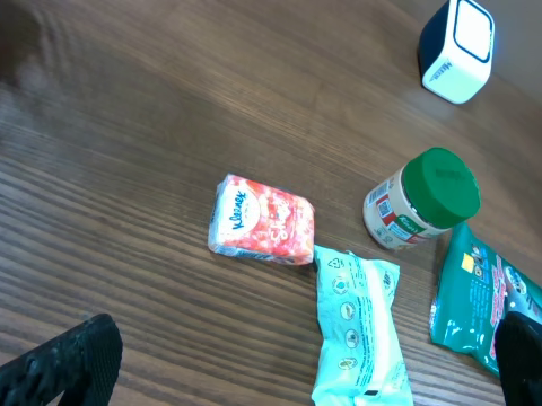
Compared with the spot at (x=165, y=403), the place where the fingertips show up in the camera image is higher.
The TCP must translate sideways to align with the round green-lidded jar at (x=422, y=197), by 8.8 cm right.
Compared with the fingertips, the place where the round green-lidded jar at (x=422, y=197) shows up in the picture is higher.
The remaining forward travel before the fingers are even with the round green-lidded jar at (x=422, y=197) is 18.8 cm.
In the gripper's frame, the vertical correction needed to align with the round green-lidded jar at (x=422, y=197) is 4.9 cm down.
